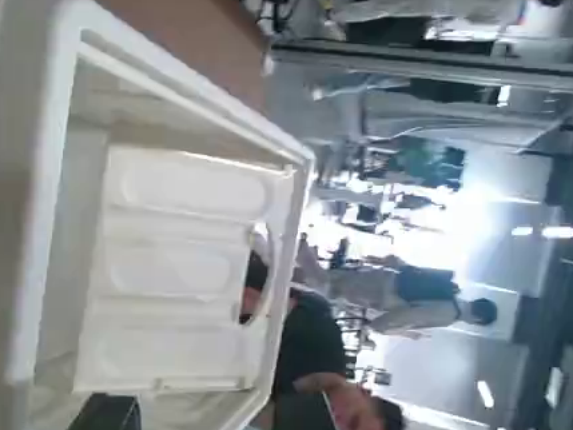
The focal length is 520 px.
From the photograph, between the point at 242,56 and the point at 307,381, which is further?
the point at 307,381

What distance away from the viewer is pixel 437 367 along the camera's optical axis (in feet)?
20.59

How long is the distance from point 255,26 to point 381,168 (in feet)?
18.86

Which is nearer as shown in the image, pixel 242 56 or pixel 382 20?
pixel 242 56

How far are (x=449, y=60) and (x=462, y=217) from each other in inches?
225.05

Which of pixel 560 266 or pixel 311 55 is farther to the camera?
pixel 560 266

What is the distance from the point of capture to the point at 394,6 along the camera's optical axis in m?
3.96

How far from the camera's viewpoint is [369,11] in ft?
13.38

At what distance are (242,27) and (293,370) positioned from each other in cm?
104.0

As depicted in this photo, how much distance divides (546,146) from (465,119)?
98.3 centimetres

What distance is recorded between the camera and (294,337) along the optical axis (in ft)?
5.21

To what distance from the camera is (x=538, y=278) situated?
6201 mm

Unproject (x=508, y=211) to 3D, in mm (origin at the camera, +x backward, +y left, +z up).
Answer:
(-6359, -2614, 27)

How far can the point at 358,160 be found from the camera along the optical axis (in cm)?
656.9

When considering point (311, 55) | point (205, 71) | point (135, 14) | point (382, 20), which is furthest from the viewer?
point (382, 20)

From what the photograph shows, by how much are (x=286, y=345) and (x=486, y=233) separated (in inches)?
209.48

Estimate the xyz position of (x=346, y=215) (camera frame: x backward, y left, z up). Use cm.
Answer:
(-616.0, -69.2, -1.8)

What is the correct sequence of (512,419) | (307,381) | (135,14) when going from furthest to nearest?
(512,419), (307,381), (135,14)

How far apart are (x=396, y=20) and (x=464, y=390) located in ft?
14.00

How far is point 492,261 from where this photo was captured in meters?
6.29

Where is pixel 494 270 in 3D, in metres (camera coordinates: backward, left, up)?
(-6.270, -2.445, -0.666)

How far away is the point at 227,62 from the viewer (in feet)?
2.80

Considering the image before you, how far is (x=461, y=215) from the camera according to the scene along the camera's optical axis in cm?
641.4
